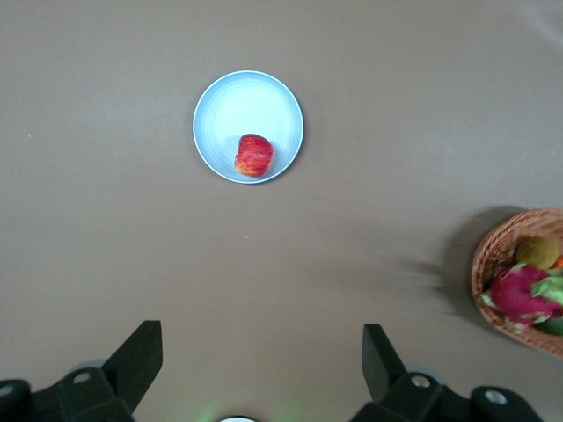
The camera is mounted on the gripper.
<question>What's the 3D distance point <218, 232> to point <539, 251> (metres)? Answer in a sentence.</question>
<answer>The distance separating point <218, 232> and point <539, 251> is roughly 0.588 m.</answer>
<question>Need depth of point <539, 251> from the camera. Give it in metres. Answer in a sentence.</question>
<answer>Seen from the camera, point <539, 251> lies at a depth of 0.604 m.</answer>
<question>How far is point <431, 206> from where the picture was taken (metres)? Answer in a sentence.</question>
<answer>Measured from the camera, point <431, 206> is 0.650 m away.</answer>
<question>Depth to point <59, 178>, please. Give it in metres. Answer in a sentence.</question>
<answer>From the lens, point <59, 178> is about 0.650 m away.</answer>
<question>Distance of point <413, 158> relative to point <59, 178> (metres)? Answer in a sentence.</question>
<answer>In the real scene, point <59, 178> and point <413, 158> are separated by 0.675 m, point to point.</answer>
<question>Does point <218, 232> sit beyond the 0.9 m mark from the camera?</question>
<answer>Nope</answer>
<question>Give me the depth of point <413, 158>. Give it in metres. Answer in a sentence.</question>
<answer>The z-distance from the camera to point <413, 158> is 0.638 m.</answer>
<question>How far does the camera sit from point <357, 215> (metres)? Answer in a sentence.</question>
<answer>The camera sees point <357, 215> at a depth of 0.654 m.</answer>
